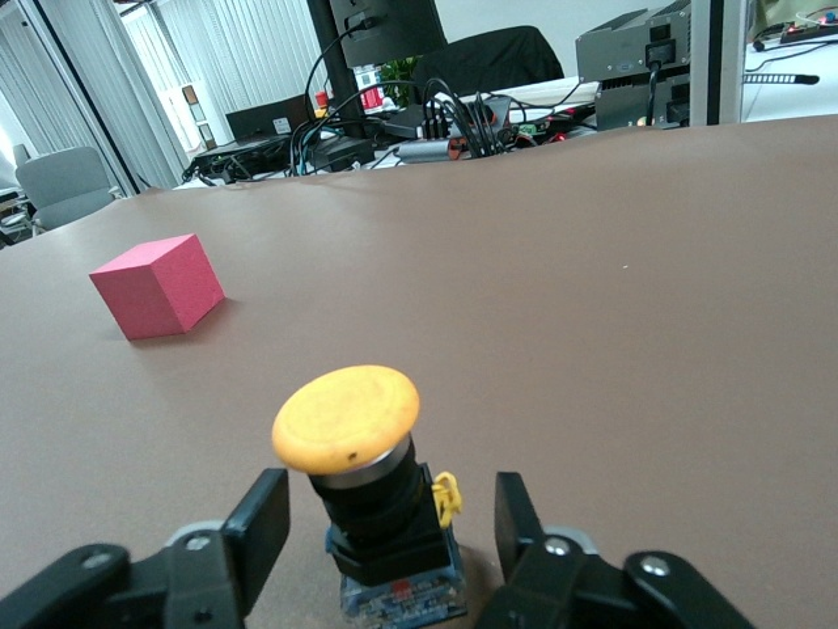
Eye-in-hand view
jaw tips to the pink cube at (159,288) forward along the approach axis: 21.1 cm
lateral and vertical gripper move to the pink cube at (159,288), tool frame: left: 18.3 cm, then up: 6.7 cm
